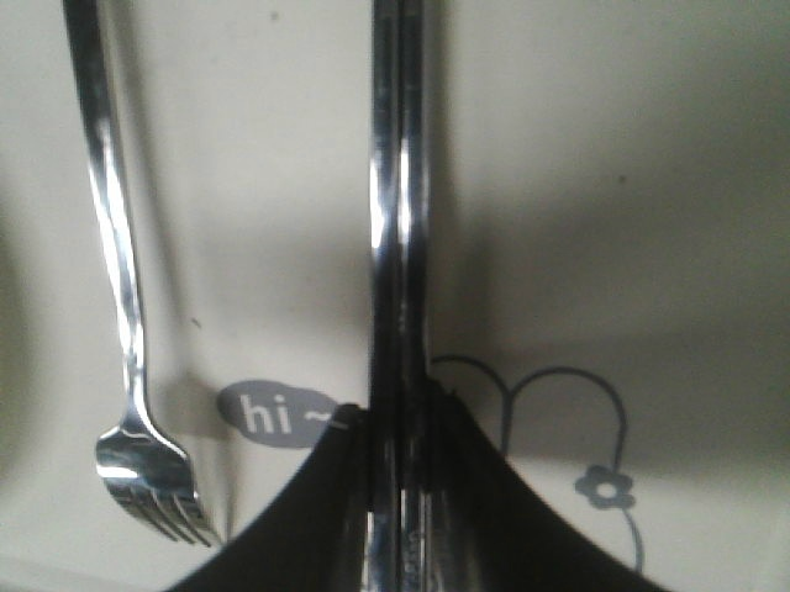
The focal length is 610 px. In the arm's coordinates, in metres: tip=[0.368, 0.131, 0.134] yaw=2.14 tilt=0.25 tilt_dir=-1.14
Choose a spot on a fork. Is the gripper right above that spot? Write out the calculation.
Fork: pixel (143, 468)
Spot straight below the gripper: (412, 434)
Offset right in the image ≈ -0.058 m
Offset up in the image ≈ -0.011 m
Image right, in the arm's axes = (cos(yaw), sin(yaw)) = (cos(2.14), sin(2.14)) = (-0.539, 0.842)
Image up, in the arm's axes = (-sin(yaw), cos(yaw)) = (-0.842, -0.539)
Move = offset right · image right + offset up · image up = -0.058 · (-0.539, 0.842) + (-0.011) · (-0.842, -0.539) = (0.041, -0.043) m
New position = tip + move = (0.368, 0.131) + (0.041, -0.043) = (0.409, 0.088) m
Length of the move = √(0.041² + (-0.043)²) = 0.059 m
Lined up (within 0.02 m)? 0.059 ≥ 0.02, so no
